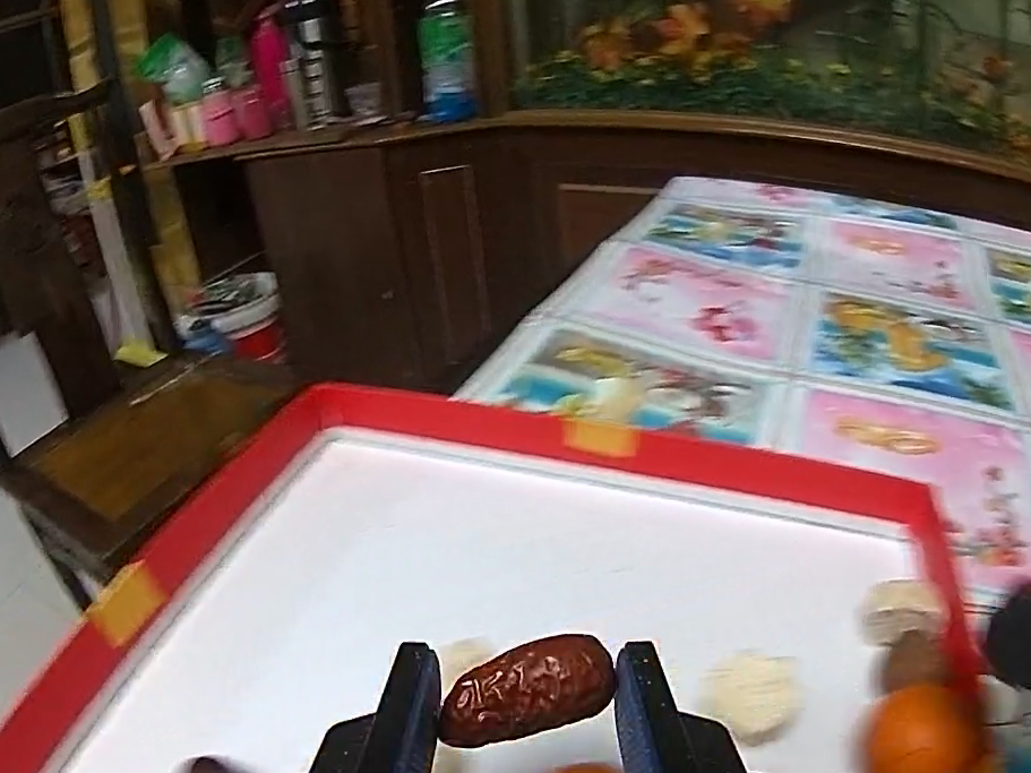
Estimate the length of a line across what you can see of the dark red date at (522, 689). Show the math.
Actual size ≈ 1.5 cm
Endpoints: (511, 649), (536, 734)
Apparent size = √((536 − 511)² + (734 − 649)²) = 89 px
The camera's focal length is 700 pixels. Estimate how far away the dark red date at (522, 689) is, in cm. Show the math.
Depth = focal length × actual size / apparent size = 700 × 1.5 / 89 = 11.8 cm
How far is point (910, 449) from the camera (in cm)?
29.4
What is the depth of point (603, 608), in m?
0.221
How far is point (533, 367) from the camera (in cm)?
35.2
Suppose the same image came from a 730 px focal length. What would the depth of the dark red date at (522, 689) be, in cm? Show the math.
Depth = focal length × actual size / apparent size = 730 × 1.5 / 89 = 12.3 cm
